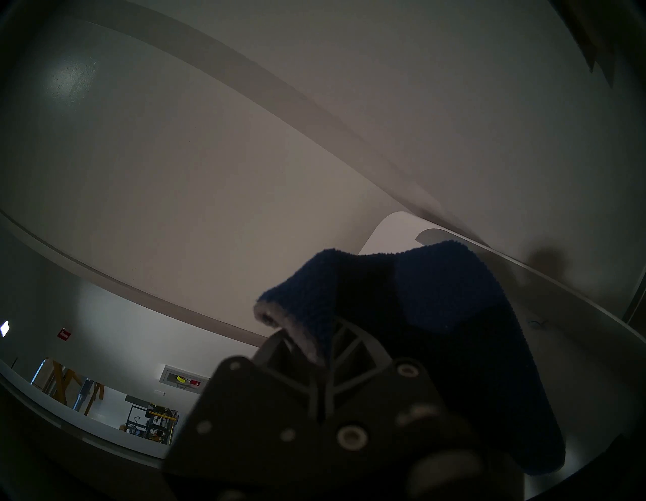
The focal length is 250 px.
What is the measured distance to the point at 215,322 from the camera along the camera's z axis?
543 millimetres

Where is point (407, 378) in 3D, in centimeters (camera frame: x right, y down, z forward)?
(2.5, 3.7, 6.7)

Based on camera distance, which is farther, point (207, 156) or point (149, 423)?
point (149, 423)

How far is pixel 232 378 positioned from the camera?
0.07 m

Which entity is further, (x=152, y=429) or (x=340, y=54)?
(x=152, y=429)

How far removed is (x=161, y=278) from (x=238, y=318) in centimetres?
18.7

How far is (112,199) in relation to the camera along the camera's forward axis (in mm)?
401

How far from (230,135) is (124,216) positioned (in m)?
0.25

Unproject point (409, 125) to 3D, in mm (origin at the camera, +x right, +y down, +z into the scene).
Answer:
(70, -101, 188)

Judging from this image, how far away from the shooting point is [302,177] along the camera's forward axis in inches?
18.29

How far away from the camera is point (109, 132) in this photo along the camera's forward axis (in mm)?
358

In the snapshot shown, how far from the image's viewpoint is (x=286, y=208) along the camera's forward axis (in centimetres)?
48.3

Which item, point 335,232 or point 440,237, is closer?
point 440,237

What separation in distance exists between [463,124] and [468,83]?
3.3 cm

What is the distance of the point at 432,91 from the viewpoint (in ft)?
0.57

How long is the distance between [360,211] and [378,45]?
1.208 feet

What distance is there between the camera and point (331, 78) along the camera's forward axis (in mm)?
161

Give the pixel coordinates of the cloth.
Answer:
(444, 314)
